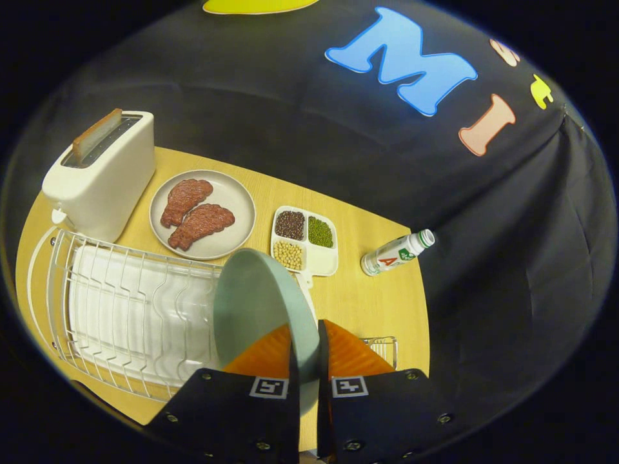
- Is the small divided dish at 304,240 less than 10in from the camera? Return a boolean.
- false
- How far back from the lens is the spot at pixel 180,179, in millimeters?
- approximately 362mm
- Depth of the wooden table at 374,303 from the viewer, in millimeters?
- approximately 478mm
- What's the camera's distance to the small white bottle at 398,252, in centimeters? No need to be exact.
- approximately 42cm
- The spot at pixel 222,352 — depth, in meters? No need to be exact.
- approximately 0.20m
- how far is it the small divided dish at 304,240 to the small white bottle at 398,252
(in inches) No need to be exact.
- approximately 8in
